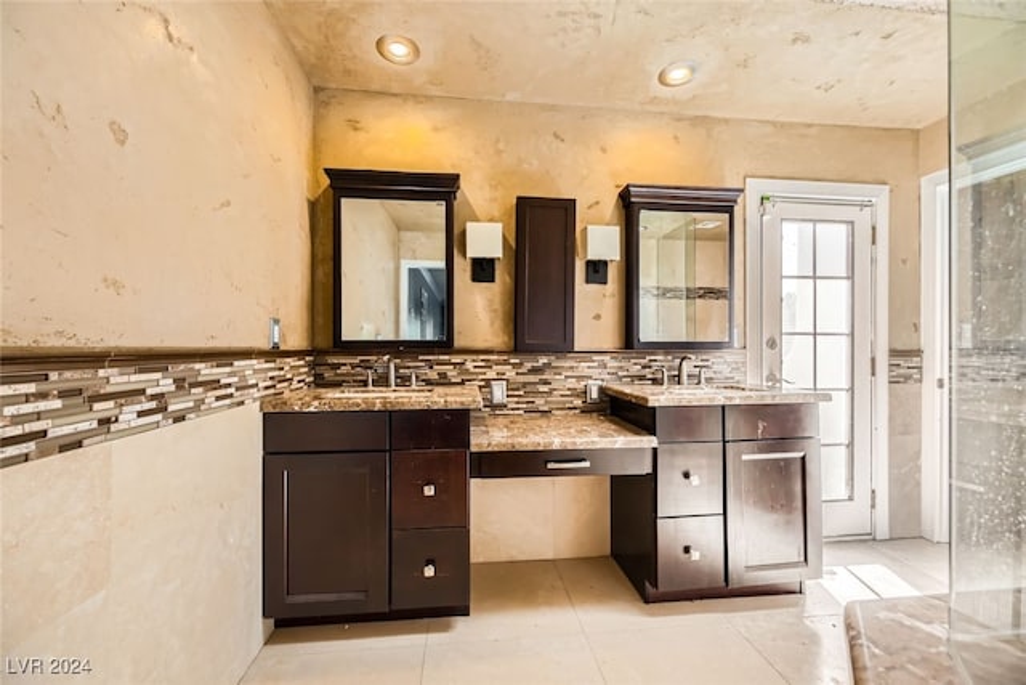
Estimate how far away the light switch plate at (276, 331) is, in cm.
174.0
